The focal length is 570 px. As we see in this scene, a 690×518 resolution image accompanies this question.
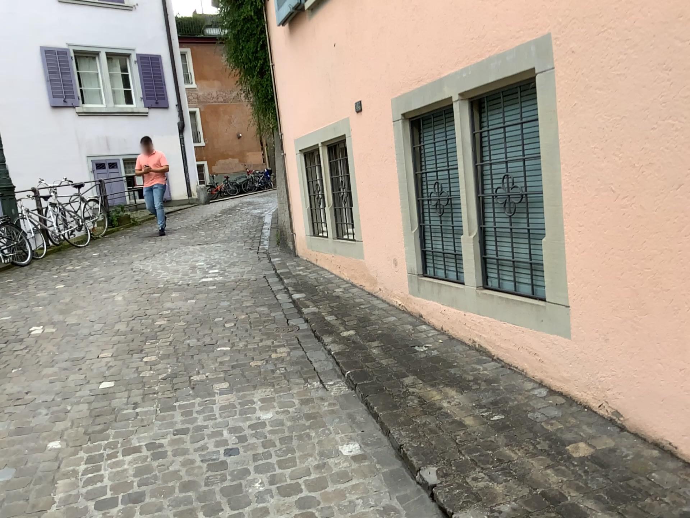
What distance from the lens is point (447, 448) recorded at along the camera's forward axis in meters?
2.41

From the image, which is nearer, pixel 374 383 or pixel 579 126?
pixel 579 126

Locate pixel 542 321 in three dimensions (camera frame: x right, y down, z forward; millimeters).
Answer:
(1025, 312, 2895)

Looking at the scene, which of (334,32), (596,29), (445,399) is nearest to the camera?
(596,29)

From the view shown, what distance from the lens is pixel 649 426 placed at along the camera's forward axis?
2334mm

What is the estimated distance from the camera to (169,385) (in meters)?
3.34

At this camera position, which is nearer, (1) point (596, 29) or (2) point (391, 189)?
(1) point (596, 29)

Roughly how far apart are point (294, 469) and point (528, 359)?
1383 millimetres

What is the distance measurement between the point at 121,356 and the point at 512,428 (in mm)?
2611

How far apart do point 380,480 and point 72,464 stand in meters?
1.38

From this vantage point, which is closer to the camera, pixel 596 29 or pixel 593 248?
pixel 596 29

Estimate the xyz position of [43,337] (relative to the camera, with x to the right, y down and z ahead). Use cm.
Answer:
(-225, 59, 435)

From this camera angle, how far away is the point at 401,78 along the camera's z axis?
12.4 feet

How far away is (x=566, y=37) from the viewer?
243cm

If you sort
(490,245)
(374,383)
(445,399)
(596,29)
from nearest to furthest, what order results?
(596,29), (445,399), (374,383), (490,245)

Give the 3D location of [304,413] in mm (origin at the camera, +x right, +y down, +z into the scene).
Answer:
(-176, 782, 2920)

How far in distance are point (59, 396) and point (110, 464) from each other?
0.93 m

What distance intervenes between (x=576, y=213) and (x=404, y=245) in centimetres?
170

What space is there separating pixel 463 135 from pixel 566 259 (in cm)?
101

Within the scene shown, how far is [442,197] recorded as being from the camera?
373 cm

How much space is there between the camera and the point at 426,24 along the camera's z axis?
3.43 meters

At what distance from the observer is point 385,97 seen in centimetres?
406

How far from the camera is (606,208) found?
2.38 metres
